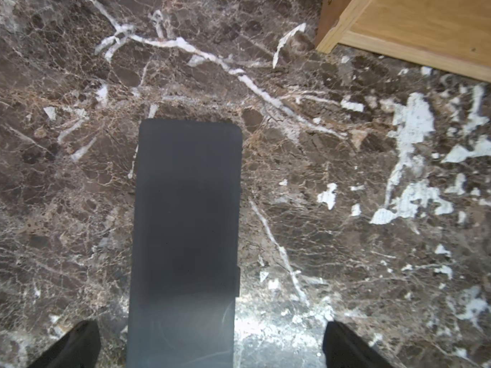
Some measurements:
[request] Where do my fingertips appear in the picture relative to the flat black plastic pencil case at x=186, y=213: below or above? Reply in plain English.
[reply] In the picture, the fingertips are below the flat black plastic pencil case at x=186, y=213.
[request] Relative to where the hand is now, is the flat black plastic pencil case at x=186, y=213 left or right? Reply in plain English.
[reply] That's left.
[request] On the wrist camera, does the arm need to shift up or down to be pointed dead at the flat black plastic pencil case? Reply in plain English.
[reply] Direction: up.
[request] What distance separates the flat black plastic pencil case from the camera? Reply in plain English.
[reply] The depth is 15.3 centimetres.
